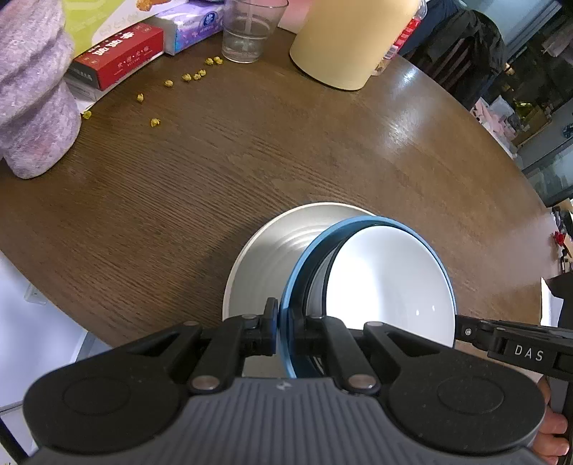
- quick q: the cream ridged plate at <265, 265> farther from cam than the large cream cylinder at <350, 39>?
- No.
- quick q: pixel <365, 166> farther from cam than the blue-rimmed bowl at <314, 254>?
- Yes.
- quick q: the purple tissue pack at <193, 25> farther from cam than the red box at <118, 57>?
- Yes.
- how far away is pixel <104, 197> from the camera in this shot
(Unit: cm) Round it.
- It's roughly 22 cm from the lens.
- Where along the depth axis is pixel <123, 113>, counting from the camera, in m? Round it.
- About 0.25 m.
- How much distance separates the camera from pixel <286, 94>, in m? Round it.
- It's 0.34 m away.
